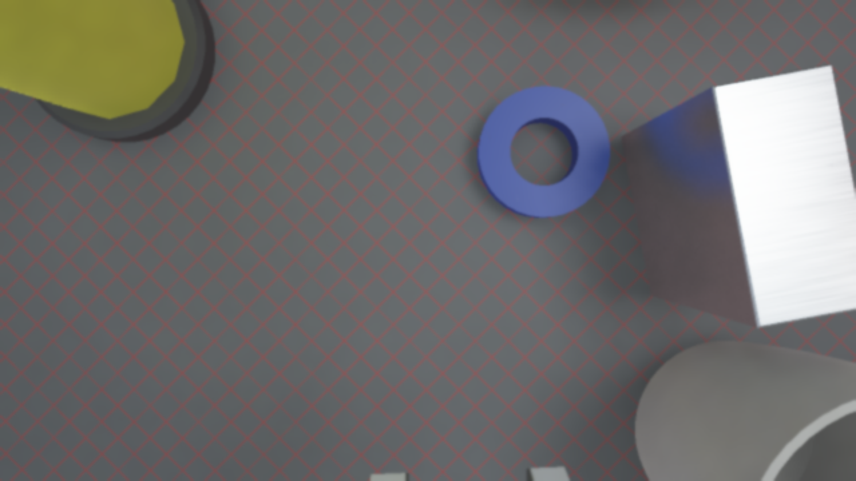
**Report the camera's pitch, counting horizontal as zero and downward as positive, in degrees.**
About 89 degrees.

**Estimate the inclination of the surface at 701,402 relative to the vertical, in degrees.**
About 3 degrees.

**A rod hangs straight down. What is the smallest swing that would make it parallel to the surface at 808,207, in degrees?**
About 90 degrees.

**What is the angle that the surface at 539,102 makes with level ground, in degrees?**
About 0 degrees.

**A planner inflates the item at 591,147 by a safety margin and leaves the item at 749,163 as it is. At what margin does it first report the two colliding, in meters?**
About 0.010 m.

